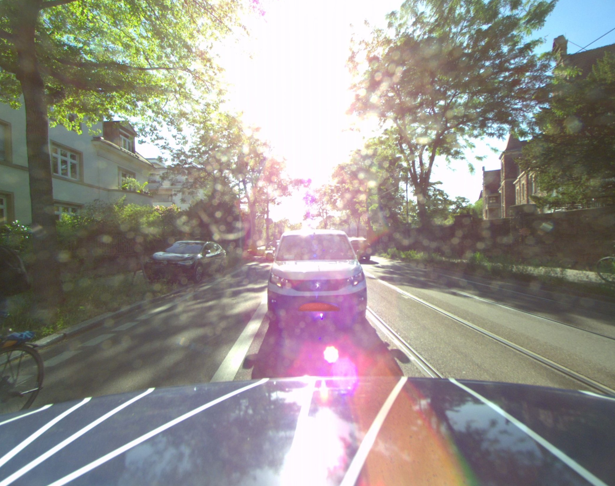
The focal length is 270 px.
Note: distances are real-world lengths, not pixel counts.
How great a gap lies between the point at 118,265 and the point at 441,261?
15.5 meters

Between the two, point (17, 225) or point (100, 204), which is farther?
point (100, 204)

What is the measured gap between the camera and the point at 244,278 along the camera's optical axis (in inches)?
477

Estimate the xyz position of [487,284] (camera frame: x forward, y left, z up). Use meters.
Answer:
(9.31, -6.31, -1.46)

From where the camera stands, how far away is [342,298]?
427 centimetres

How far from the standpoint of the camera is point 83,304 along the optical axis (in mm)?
5919

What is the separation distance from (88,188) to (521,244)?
2445 centimetres

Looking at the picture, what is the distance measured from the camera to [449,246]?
1877 cm

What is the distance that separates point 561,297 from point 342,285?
6677 mm

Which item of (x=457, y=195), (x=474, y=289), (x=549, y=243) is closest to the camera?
(x=474, y=289)

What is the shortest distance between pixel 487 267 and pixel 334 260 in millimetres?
7013

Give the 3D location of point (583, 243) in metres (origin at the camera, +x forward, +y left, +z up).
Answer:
(9.69, -10.17, -0.01)

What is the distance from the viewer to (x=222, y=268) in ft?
43.6

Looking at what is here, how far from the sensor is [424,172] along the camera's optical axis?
46.7 feet

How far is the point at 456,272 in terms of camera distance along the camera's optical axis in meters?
11.8

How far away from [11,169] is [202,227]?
14.9 m

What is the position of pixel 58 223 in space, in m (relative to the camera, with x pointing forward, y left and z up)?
(13.44, 12.13, 0.94)

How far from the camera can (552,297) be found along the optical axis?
7.08 meters

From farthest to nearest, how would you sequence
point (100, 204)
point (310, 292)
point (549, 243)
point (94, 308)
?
point (100, 204), point (549, 243), point (94, 308), point (310, 292)

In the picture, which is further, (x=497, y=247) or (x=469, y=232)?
(x=469, y=232)

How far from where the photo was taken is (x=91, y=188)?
17373mm

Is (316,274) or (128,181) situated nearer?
(316,274)

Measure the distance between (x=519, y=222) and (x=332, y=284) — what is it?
1263cm
